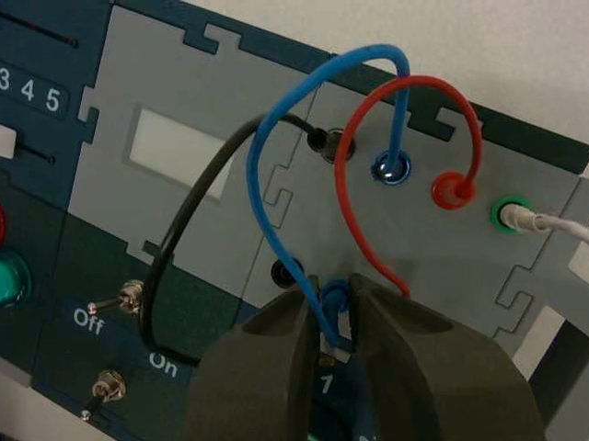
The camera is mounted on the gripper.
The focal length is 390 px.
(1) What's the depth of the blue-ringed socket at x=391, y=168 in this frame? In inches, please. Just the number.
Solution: 5.5
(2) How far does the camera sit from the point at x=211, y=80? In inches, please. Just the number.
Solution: 6.4
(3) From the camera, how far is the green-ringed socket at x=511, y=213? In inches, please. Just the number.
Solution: 5.1
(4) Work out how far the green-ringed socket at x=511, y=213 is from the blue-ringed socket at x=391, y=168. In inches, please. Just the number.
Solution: 1.7
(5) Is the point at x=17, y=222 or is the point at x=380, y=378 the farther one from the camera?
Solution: point at x=17, y=222
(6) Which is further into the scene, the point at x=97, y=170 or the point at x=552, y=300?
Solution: point at x=97, y=170
